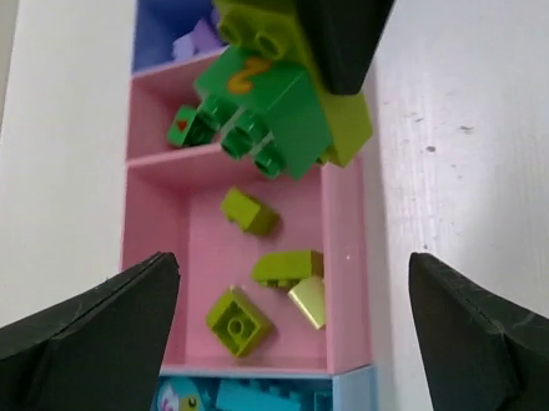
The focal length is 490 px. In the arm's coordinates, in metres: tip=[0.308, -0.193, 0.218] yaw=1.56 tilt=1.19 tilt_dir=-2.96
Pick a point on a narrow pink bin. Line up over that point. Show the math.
Narrow pink bin: at (177, 186)
Spot straight below the gripper: (431, 305)
Gap right in the picture ≈ -0.198 m
Gap up in the picture ≈ 0.103 m
Picture right, in the arm's axes = (cos(yaw), sin(yaw)) = (cos(1.56), sin(1.56)) = (0.011, 1.000)
Picture up, in the arm's axes = (-sin(yaw), cos(yaw)) = (-1.000, 0.011)
Move = gap right · picture right + gap up · picture up = -0.198 · (0.011, 1.000) + 0.103 · (-1.000, 0.011) = (-0.105, -0.197) m
Goal = tip + move = (0.308, -0.193) + (-0.105, -0.197) = (0.203, -0.390) m
Distance to move = √((-0.105)² + (-0.197)²) = 0.223 m
Lined up before the move (within 0.02 m)? 0.223 ≥ 0.02, so no
